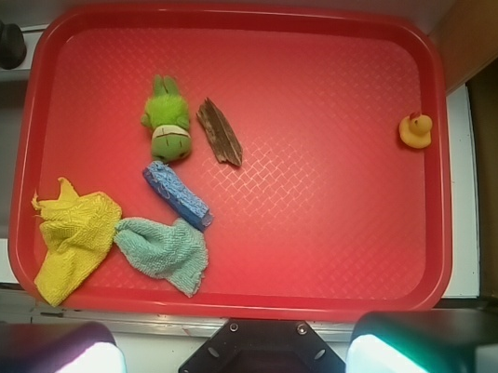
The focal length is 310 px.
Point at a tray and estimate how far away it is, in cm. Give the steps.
Location: (334, 242)
Opposite edges: (19, 153), (448, 169)
Apparent span = √((448 - 19)² + (169 - 153)²) = 429 px
True span ≈ 40.5 cm
Distance = focal length × true span / apparent span = 310 × 40.5 / 429 = 29.3 cm
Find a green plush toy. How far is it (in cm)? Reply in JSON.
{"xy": [165, 117], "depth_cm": 26.3}
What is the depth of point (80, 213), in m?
0.264
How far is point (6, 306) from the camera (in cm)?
29.3
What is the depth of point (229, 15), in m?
0.287
